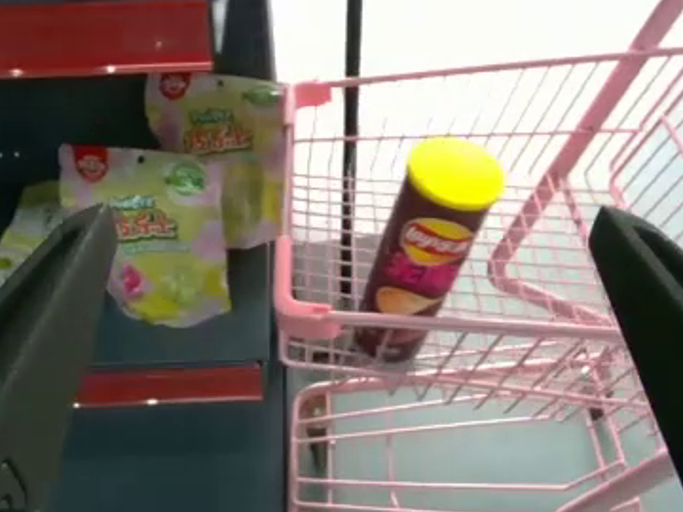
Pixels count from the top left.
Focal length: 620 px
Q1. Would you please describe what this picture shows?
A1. A gripper's two dark fingers frame a pink wire shopping cart holding a dark canister with a yellow lid, beside a dark shelf with colorful snack pouches.

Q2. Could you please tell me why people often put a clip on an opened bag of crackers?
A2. A clip helps keep air and moisture out so the crackers stay crisp.

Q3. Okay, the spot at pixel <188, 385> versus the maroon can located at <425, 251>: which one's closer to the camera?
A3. the maroon can located at <425, 251>

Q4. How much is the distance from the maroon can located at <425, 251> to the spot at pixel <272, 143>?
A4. roughly 30.1 cm

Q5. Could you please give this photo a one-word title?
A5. Shopping

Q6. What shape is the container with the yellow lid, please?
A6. It is a tall cylinder.

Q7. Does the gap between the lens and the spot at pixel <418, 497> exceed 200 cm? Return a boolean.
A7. false

